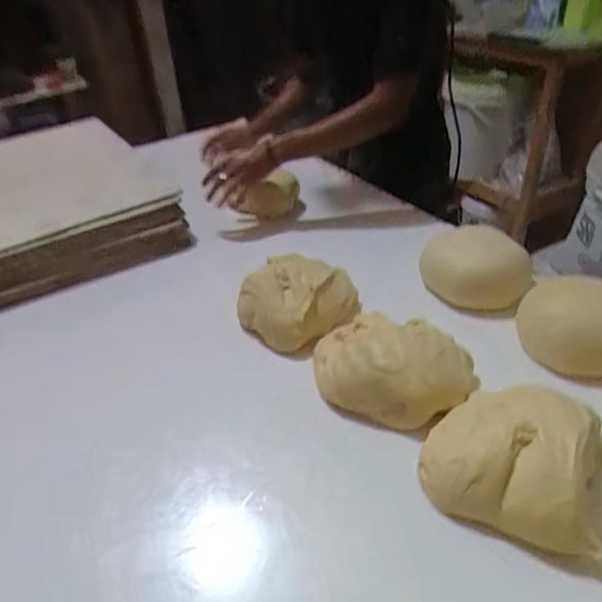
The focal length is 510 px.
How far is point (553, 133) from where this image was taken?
217.4 centimetres

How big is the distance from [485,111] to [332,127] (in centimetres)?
143.6

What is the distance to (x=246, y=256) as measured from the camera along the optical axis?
1.061 metres

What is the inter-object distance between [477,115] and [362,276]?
1341mm

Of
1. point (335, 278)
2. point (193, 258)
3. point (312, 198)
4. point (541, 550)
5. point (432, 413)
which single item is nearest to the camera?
point (541, 550)

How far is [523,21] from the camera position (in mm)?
2204

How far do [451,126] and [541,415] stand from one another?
883 millimetres

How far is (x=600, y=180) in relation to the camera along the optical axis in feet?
6.620

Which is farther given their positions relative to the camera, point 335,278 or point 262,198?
point 262,198

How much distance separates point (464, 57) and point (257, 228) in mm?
1575

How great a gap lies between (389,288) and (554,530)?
29.27 inches

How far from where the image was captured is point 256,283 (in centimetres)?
77.1

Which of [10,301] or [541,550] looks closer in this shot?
[541,550]

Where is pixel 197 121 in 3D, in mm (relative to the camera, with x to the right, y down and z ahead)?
(-450, -781, 2222)

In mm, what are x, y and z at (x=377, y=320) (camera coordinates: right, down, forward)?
(105, 27, 700)

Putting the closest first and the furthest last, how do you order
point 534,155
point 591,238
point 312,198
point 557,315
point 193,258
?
point 557,315
point 193,258
point 312,198
point 591,238
point 534,155

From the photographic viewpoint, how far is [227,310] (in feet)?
3.401

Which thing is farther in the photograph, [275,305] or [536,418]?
[275,305]

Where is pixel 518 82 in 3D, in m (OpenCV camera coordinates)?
(0.869, -0.872, 2.037)

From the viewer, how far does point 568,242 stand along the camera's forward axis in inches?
78.79

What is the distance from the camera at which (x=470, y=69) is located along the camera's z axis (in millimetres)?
2218

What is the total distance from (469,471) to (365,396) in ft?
0.499

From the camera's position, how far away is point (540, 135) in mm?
2147
